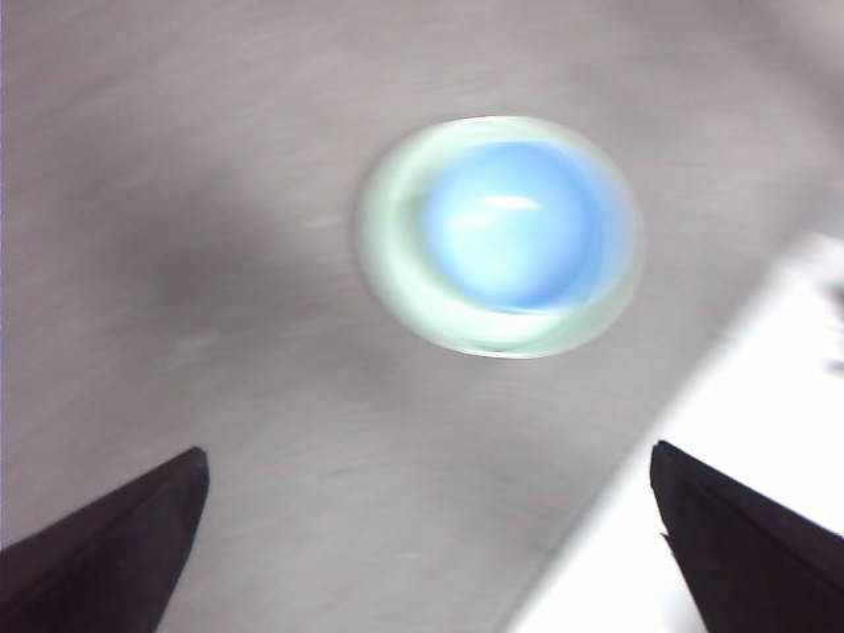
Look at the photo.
1. is the blue bowl thinner than 60 mm across
Return a boolean.
False
2. Give me the range from the camera to the pale strip. (in millimeters)
464 mm
3. Distance, the blue bowl at [516, 227] to the pale strip at [712, 449], in millimeters?
230 mm
4. Checking: how far is the blue bowl from my camera right now, in millimeters?
487 mm
